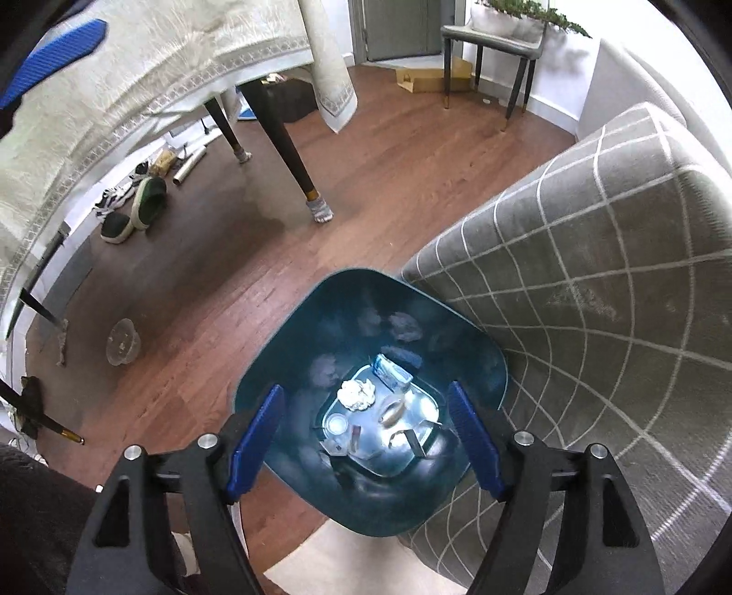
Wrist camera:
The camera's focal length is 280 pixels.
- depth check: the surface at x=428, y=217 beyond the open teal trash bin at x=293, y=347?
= yes
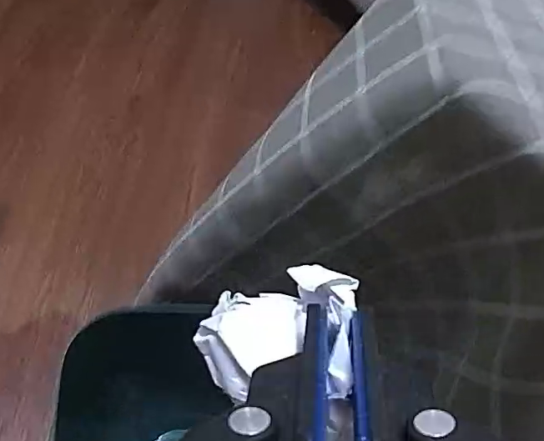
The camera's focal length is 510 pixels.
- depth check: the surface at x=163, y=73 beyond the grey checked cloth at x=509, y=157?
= yes
